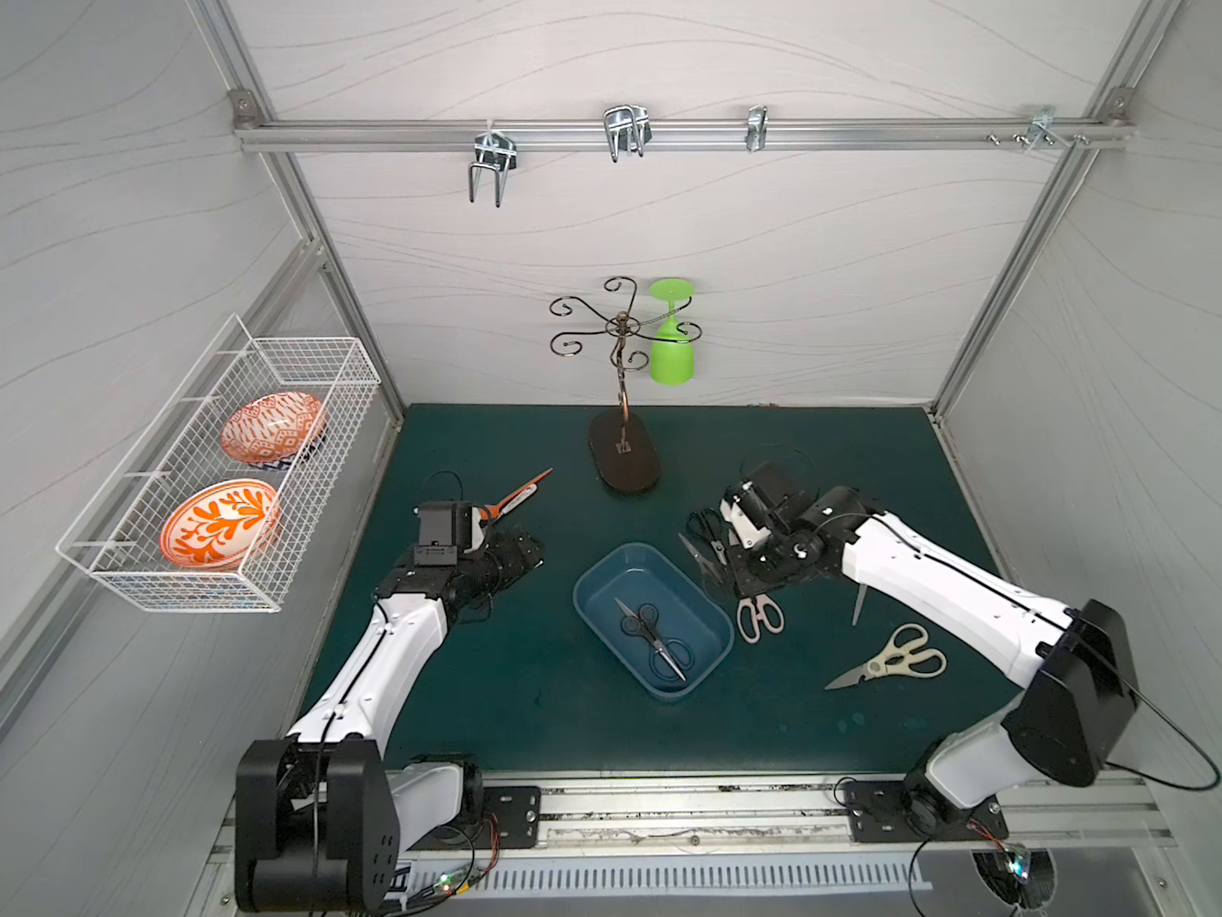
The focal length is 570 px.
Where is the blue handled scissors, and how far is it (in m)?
(670, 660), 0.871 m
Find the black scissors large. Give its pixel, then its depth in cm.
(659, 649), 88.3 cm
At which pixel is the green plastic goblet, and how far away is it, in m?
(670, 351), 1.007 m
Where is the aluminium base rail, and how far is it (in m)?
(587, 816), 0.767 m
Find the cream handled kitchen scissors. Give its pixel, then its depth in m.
(850, 678), 0.866 m
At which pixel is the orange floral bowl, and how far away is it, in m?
(217, 524), 0.644 m
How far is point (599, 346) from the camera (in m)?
0.871
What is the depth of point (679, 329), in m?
0.885
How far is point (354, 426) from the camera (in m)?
0.757
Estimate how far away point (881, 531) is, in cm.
55.3
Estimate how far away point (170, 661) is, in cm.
67.3
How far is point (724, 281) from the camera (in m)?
1.039
